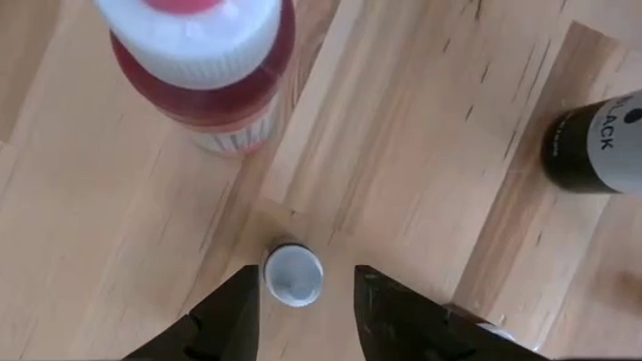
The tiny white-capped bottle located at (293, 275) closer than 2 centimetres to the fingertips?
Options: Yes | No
Yes
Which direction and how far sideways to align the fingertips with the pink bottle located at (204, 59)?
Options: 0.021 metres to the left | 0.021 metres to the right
0.021 metres to the left
